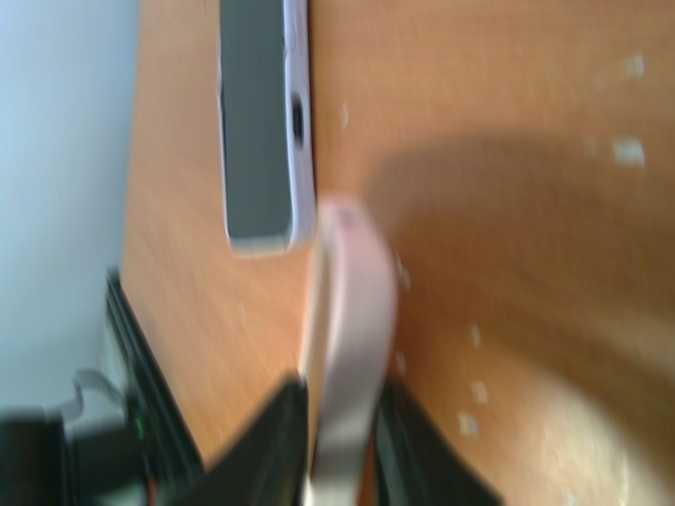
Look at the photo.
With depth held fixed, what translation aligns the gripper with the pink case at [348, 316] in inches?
right 0.0 inches, up 1.0 inches
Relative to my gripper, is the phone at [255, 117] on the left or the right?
left
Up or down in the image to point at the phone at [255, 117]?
up
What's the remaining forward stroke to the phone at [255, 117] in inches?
around 5.4 inches
